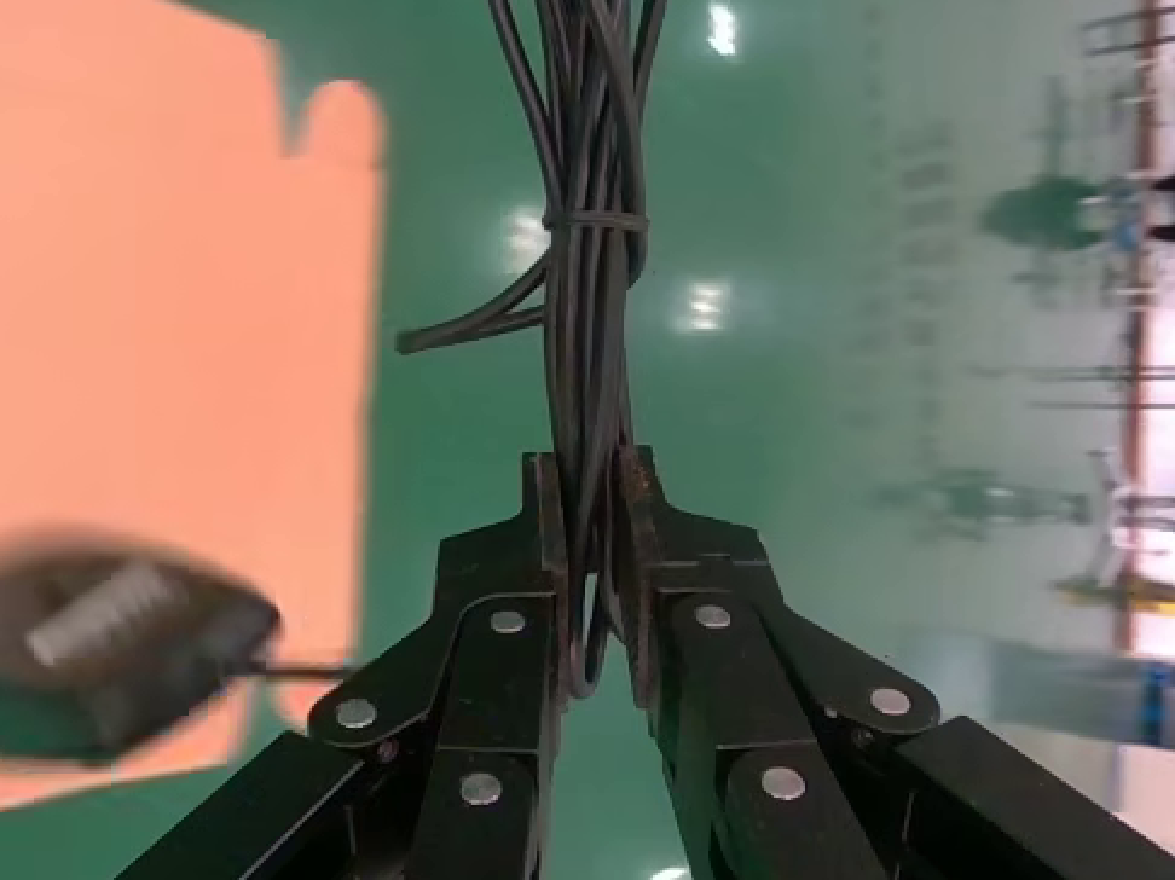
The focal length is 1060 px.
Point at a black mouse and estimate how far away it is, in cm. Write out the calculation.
Location: (78, 634)
Opposite edges: (90, 535), (90, 762)
Size in the image = 762 - 535 = 227 px
Actual size: about 9.6 cm
Distance from the camera = focal length * actual size / size in the image = 1060 * 9.6 / 227 = 44.8 cm
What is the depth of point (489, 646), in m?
0.111
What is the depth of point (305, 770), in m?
0.093
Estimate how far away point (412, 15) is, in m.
0.597
